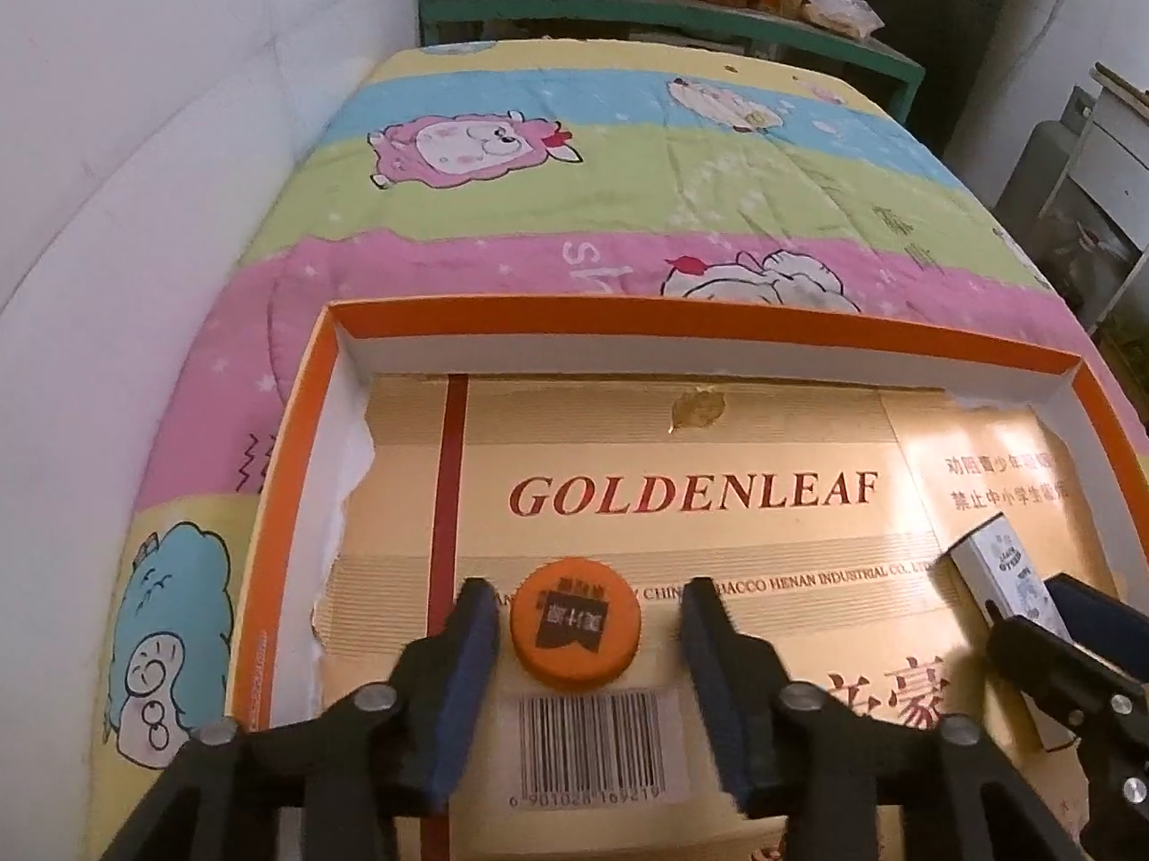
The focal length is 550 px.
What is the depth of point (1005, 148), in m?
1.349
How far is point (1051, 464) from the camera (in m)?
0.169
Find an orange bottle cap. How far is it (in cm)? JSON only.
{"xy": [577, 618], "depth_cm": 11.1}
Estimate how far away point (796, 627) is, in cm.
12.8
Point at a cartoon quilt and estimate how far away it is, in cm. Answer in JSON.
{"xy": [537, 164], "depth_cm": 25.6}
